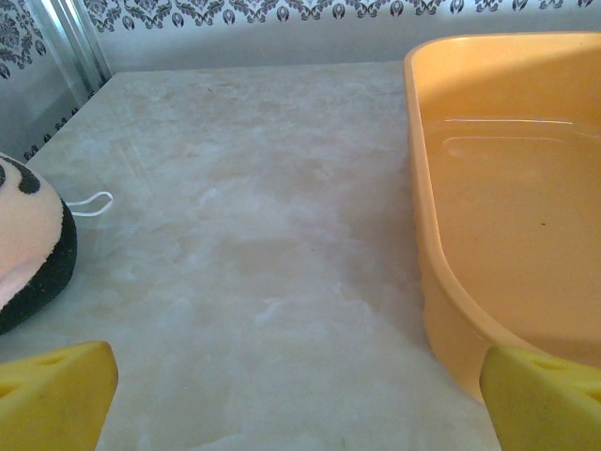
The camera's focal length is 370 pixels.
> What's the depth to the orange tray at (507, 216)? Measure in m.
0.22
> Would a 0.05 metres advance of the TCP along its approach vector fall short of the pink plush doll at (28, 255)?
Yes.
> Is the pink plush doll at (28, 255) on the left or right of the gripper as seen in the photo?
left
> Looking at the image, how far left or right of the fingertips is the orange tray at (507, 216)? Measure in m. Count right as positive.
0.12
